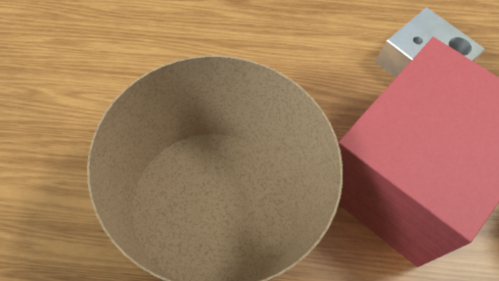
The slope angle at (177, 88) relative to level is 82°.
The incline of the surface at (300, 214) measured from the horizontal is 79°.
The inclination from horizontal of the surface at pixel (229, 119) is 79°.
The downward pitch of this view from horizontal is 63°.
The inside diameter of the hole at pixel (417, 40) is 1 centimetre.
